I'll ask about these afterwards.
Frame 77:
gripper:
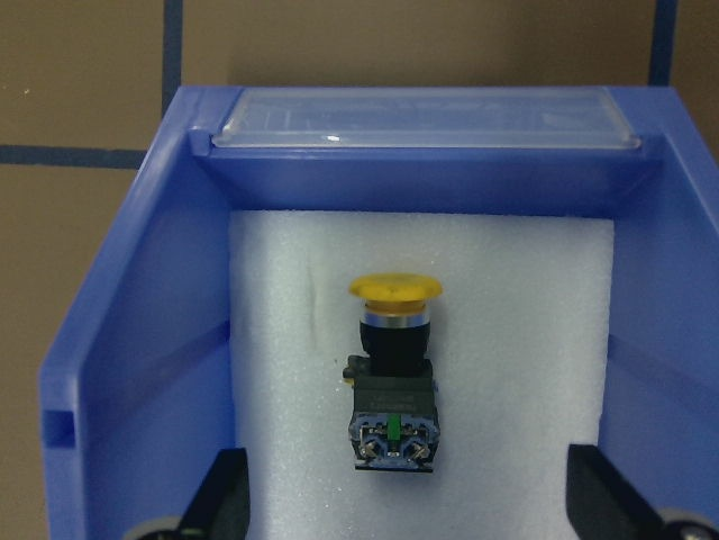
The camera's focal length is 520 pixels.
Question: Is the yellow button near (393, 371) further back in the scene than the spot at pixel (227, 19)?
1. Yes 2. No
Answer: 2. No

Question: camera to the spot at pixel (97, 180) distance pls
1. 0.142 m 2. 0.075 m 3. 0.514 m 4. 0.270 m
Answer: 4. 0.270 m

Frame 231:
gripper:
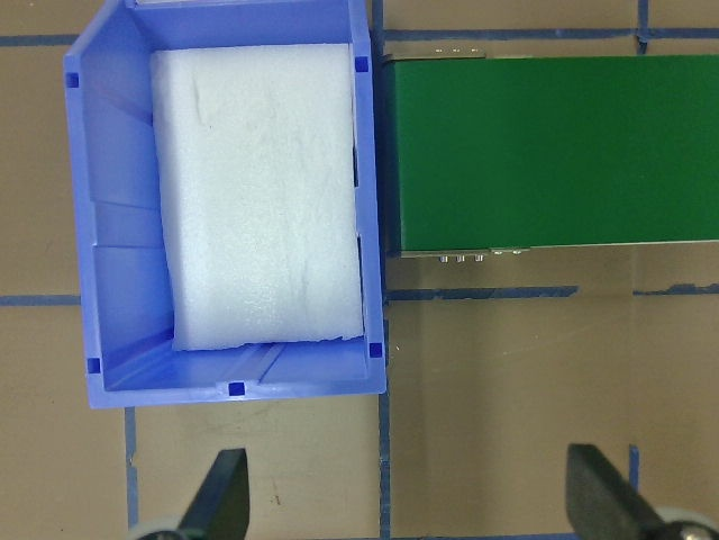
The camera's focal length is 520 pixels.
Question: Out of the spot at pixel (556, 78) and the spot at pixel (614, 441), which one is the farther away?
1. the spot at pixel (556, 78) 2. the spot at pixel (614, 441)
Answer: 2. the spot at pixel (614, 441)

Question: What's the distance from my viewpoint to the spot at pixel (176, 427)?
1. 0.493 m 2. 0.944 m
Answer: 1. 0.493 m

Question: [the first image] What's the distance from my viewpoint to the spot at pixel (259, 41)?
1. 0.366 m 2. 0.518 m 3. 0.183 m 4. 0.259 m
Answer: 4. 0.259 m

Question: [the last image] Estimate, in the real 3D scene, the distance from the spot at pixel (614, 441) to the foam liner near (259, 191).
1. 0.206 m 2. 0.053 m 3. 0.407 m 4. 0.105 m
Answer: 3. 0.407 m

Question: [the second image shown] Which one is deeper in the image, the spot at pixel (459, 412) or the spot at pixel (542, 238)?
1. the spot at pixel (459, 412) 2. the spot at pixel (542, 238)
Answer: 1. the spot at pixel (459, 412)

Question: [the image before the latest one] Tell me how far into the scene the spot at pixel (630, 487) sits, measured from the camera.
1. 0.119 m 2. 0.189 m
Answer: 1. 0.119 m

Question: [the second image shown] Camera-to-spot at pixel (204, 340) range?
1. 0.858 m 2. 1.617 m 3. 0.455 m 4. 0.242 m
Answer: 3. 0.455 m

